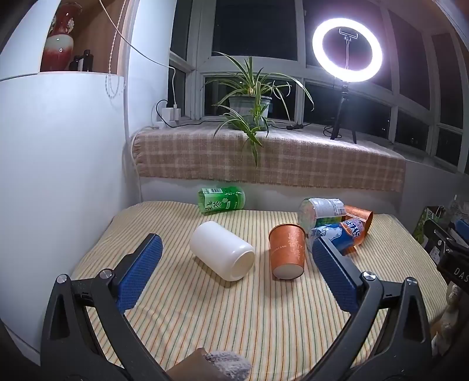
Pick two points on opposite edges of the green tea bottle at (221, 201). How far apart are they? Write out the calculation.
True span ≈ 6.3 cm
Opposite edges: (220, 187), (222, 211)
Span in the image = √((222 − 220)² + (211 − 187)²) = 24 px
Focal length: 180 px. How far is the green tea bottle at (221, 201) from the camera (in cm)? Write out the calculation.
Distance from the camera = focal length × true span ÷ span in the image = 180 × 6.3 ÷ 24 = 47.2 cm
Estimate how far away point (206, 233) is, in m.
0.29
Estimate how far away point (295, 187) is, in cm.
50.4
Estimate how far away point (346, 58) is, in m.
0.42
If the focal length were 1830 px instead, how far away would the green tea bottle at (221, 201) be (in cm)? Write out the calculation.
Distance from the camera = focal length × true span ÷ span in the image = 1830 × 6.3 ÷ 24 = 480.4 cm
